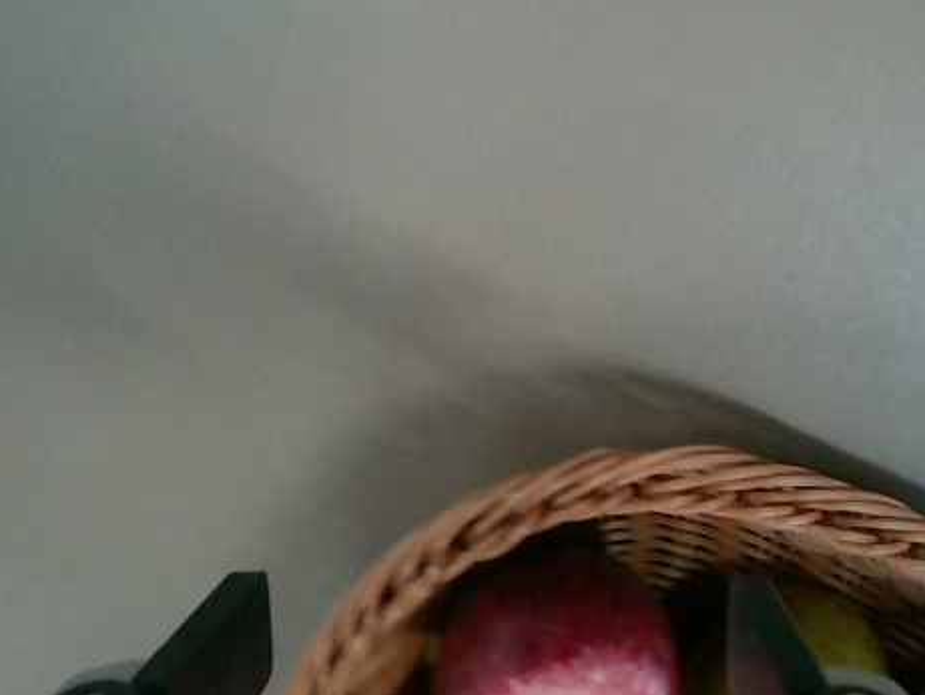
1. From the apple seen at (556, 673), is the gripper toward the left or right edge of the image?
Left
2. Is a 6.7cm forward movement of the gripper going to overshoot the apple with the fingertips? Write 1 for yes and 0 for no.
1
